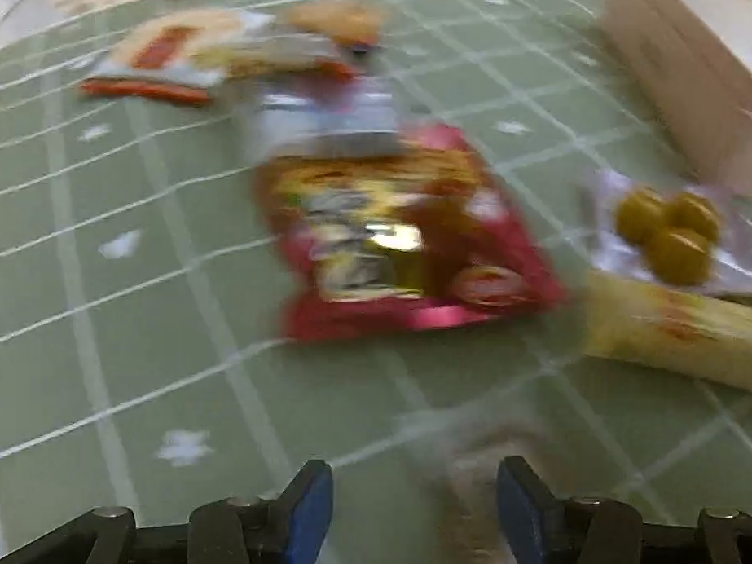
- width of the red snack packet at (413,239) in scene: 9.0 cm
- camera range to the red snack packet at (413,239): 20.7 cm
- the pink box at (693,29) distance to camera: 26.5 cm
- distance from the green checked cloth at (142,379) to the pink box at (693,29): 30.3 cm
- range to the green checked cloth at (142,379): 18.7 cm
